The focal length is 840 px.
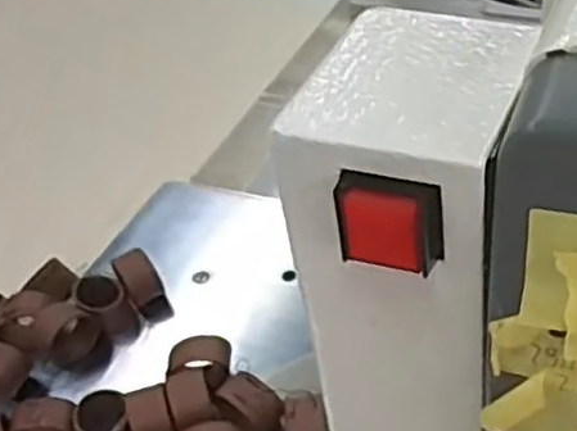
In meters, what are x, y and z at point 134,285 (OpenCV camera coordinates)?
(-0.082, 0.040, 0.473)

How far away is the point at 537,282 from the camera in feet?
0.487

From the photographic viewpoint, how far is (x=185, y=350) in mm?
426

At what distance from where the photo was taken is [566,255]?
14.3cm

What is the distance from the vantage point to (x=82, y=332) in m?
0.464

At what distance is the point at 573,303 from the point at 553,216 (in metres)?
0.017

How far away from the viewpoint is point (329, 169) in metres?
0.157

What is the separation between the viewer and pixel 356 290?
177 millimetres

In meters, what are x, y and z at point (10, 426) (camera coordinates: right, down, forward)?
(-0.127, 0.099, 0.403)

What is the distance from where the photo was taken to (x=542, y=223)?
0.143 m

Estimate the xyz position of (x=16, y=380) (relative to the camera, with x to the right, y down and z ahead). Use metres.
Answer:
(-0.137, 0.086, 0.446)

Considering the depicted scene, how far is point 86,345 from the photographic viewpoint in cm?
46.7

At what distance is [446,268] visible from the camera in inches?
6.41
